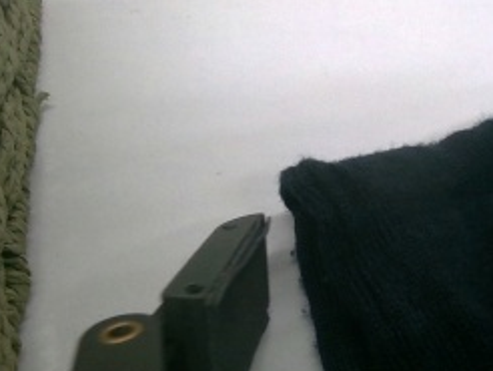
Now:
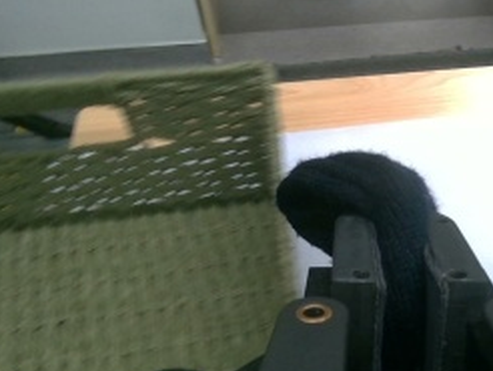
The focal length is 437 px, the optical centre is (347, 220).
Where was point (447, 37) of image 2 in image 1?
out of view
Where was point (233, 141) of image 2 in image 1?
out of view
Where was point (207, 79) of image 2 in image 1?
out of view
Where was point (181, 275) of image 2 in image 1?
out of view
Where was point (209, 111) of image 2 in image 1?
out of view
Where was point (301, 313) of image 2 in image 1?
on the gripper
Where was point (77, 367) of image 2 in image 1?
out of view
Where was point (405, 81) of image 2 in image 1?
out of view
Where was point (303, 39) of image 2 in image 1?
out of view
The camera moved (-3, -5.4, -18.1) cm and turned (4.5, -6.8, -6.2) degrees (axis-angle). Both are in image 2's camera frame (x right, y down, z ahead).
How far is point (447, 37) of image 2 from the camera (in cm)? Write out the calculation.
Match in image 1: out of view, so can't triangulate
Depth: about 157.1 cm
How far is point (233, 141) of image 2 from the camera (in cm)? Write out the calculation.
Match in image 1: out of view, so can't triangulate
Depth: about 29.5 cm
